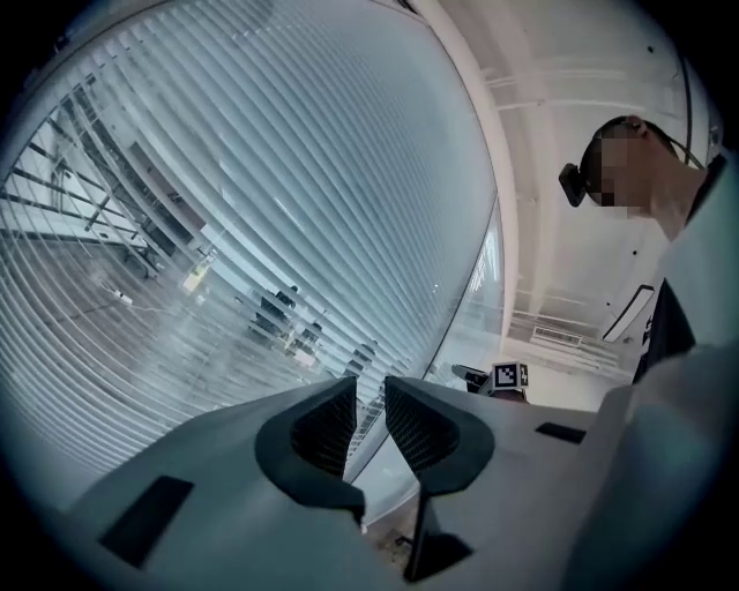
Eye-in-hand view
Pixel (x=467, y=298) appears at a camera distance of 657 mm.
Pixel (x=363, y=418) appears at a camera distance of 381 mm.
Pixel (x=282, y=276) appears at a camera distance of 217 mm.
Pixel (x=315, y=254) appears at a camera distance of 242 mm.
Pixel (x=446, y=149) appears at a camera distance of 413 mm.
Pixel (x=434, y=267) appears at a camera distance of 457 mm.
